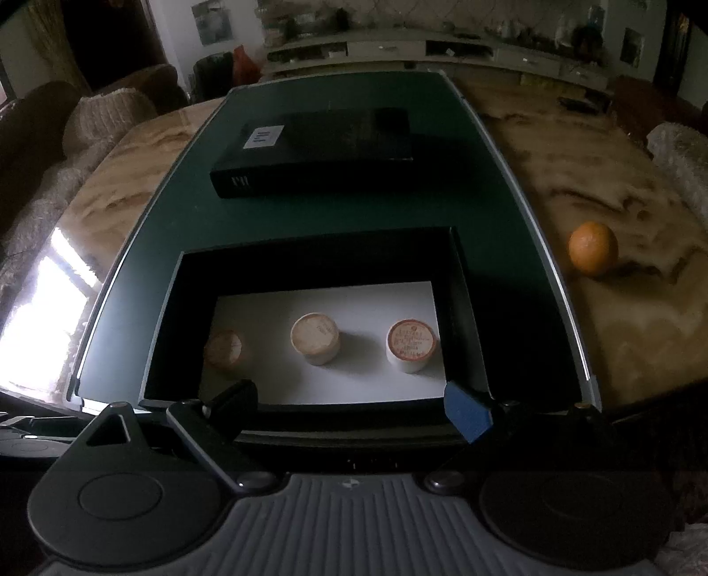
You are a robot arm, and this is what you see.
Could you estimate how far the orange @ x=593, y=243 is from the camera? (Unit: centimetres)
The orange @ x=593, y=243 sits about 28.1 cm away.
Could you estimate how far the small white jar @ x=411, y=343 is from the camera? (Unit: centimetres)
The small white jar @ x=411, y=343 sits about 25.4 cm away.
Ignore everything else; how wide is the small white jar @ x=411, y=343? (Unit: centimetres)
Close to 3.9 cm.
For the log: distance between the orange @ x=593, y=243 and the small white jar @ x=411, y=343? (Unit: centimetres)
The distance is about 23.5 cm.
